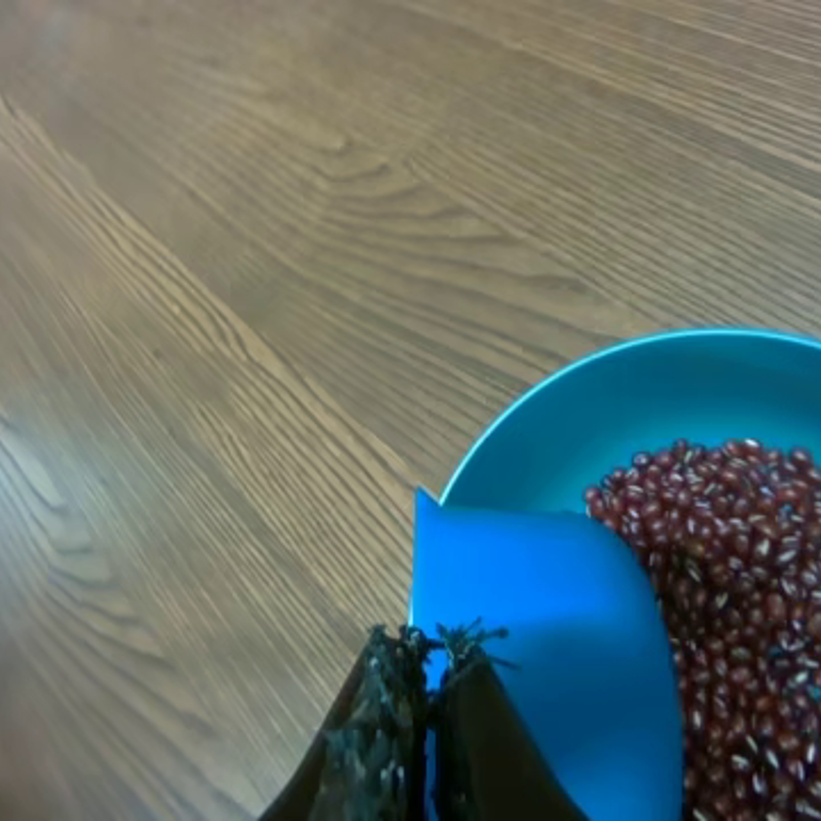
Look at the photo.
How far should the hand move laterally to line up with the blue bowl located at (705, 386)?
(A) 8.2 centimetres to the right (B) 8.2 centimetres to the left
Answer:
A
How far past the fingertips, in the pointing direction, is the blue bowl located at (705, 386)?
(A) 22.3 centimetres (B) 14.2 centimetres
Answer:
B
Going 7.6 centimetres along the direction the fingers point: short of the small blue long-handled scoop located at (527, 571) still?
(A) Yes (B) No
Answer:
B
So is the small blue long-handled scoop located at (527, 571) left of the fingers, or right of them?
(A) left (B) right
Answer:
B
